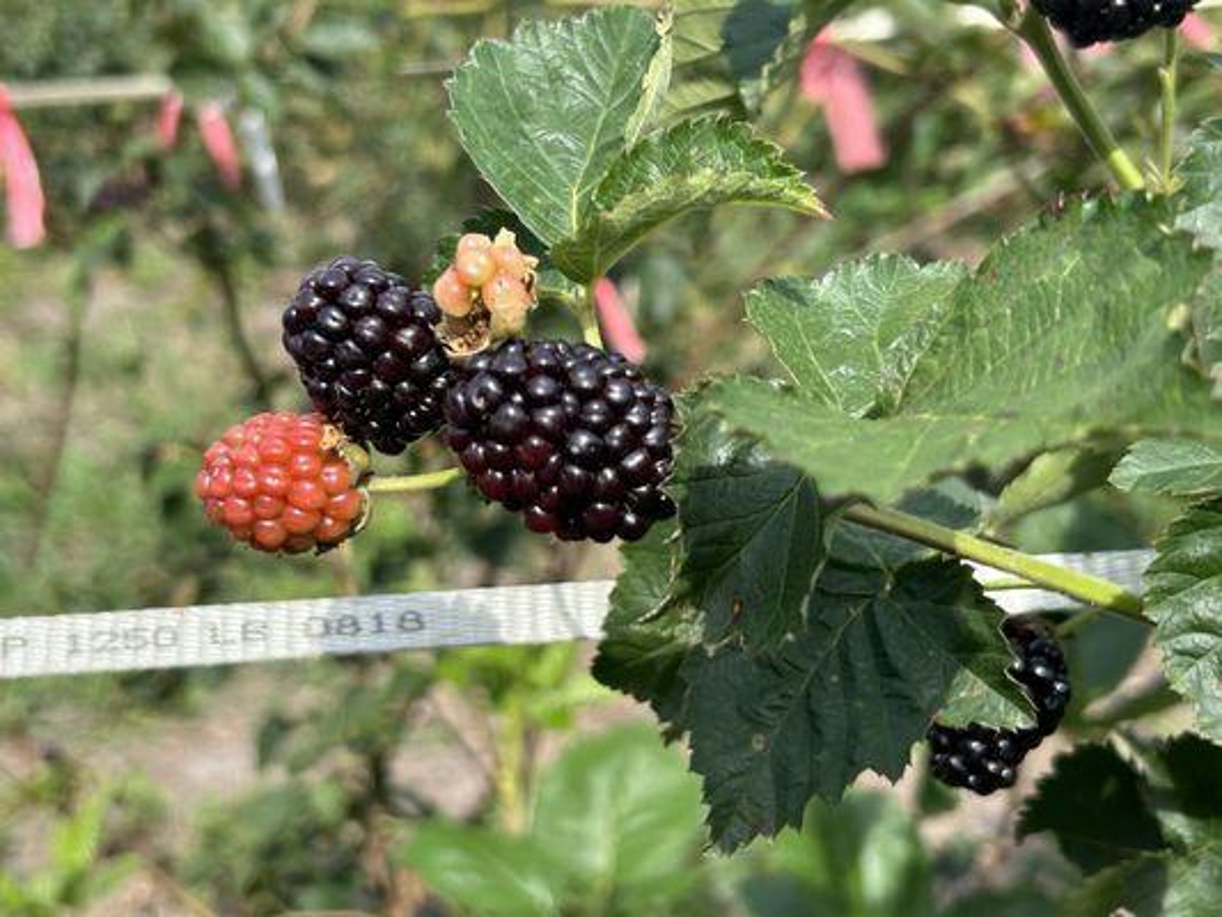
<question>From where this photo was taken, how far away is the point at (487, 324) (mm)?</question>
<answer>335</answer>
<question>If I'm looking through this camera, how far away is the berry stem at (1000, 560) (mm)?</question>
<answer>343</answer>
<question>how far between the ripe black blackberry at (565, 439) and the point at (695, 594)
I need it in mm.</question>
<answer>26</answer>
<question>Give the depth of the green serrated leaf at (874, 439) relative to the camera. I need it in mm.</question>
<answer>283</answer>
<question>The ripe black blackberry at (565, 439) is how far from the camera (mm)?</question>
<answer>322</answer>
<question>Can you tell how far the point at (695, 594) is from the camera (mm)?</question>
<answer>327</answer>
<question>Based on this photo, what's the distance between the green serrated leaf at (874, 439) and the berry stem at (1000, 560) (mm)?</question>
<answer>67</answer>
